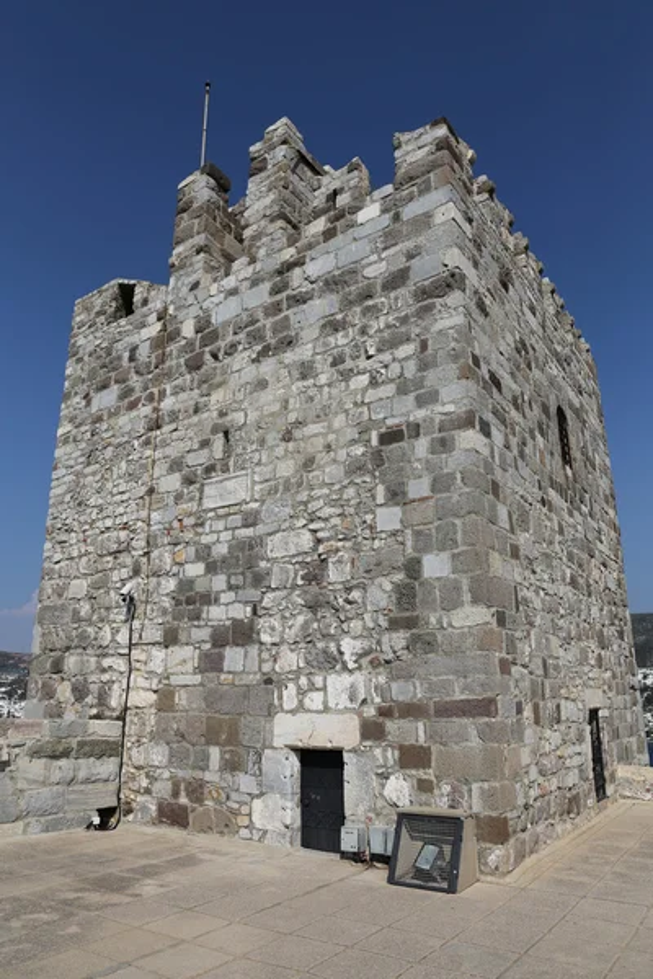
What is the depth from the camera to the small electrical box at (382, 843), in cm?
500.4
